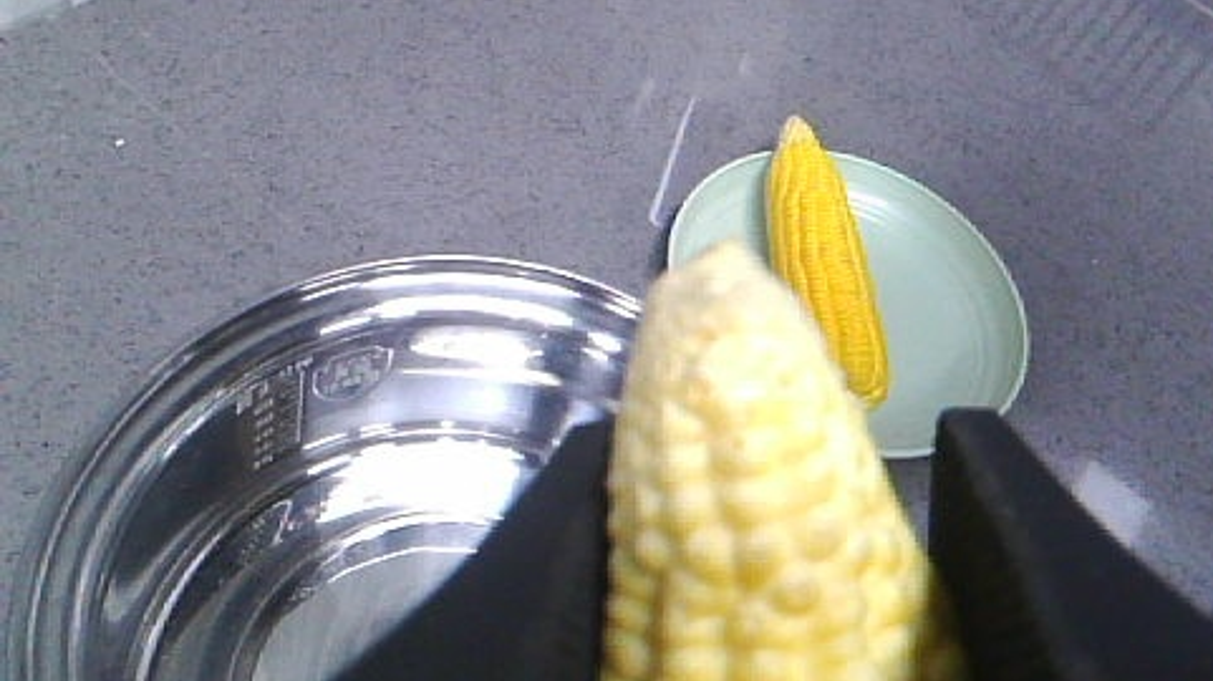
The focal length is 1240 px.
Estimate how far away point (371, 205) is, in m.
0.610
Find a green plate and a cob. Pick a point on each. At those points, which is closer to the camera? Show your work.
Green plate: pixel (949, 301), depth ≈ 67.2 cm
Cob: pixel (783, 669), depth ≈ 8.3 cm
Compare the depths: 8.3 < 67.2
Closer: cob
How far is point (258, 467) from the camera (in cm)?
42.5
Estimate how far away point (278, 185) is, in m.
0.602
